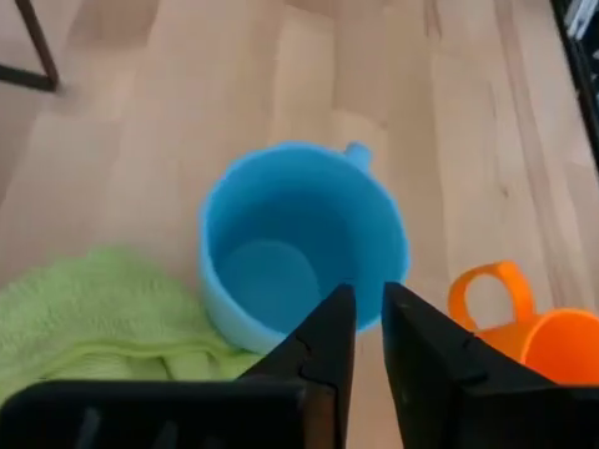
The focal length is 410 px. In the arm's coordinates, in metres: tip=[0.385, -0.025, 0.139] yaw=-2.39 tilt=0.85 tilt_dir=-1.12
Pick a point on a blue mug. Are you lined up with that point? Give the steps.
Blue mug: at (300, 250)
Going straight down, the gripper lands at: (268, 365)
Gap right in the image ≈ 0.013 m
Gap up in the image ≈ 0.068 m
Image right, in the arm's axes = (cos(yaw), sin(yaw)) = (cos(-2.39), sin(-2.39)) = (-0.731, -0.683)
Image up, in the arm's axes = (-sin(yaw), cos(yaw)) = (0.683, -0.731)
Move = gap right * image right + gap up * image up = 0.013 * (-0.731, -0.683) + 0.068 * (0.683, -0.731) = (0.037, -0.059) m
New position = tip + move = (0.385, -0.025) + (0.037, -0.059) = (0.422, -0.084) m
Length of the move = sqrt(0.037^2 + (-0.059)^2) = 0.070 m
Lined up (within 0.02 m)? 0.070 >= 0.02, so no
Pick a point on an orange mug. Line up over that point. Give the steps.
Orange mug: at (550, 343)
Going straight down, the gripper lands at: (268, 365)
Gap right in the image ≈ 0.145 m
Gap up in the image ≈ 0.009 m
Image right, in the arm's axes = (cos(yaw), sin(yaw)) = (cos(-2.39), sin(-2.39)) = (-0.731, -0.683)
Image up, in the arm's axes = (-sin(yaw), cos(yaw)) = (0.683, -0.731)
Move = gap right * image right + gap up * image up = 0.145 * (-0.731, -0.683) + 0.009 * (0.683, -0.731) = (-0.100, -0.106) m
New position = tip + move = (0.385, -0.025) + (-0.100, -0.106) = (0.285, -0.131) m
Length of the move = sqrt((-0.100)^2 + (-0.106)^2) = 0.146 m
Lined up before the move (within 0.02 m)? 0.146 >= 0.02, so no
